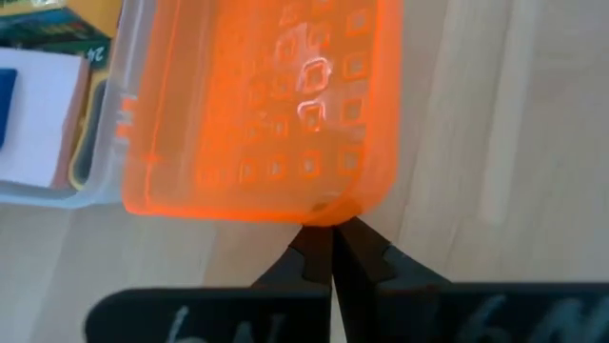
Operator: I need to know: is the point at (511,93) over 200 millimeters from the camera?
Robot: No.
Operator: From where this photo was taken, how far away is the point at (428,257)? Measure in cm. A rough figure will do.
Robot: 15 centimeters.
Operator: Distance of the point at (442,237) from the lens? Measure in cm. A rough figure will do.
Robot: 15 centimeters.
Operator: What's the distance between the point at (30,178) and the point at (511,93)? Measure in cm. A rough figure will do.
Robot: 26 centimeters.
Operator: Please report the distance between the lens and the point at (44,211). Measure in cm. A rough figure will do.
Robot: 19 centimeters.
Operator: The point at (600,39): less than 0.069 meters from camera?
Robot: No.
